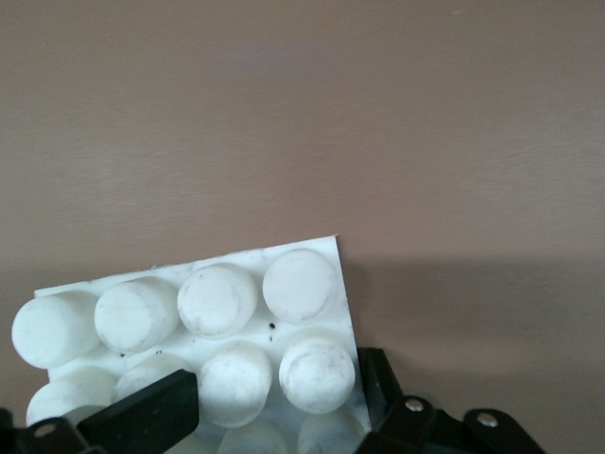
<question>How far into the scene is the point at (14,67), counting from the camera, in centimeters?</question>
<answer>Depth: 15.9 centimeters.</answer>
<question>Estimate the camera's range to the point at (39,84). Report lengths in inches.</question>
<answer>Roughly 6.2 inches from the viewpoint.</answer>
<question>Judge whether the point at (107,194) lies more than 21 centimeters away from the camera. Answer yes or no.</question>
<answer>No.</answer>
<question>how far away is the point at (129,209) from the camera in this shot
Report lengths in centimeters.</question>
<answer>Roughly 15.5 centimeters from the viewpoint.</answer>
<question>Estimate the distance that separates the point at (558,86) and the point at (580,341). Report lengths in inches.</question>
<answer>The distance is about 4.1 inches.</answer>
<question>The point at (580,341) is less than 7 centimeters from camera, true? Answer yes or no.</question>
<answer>No.</answer>
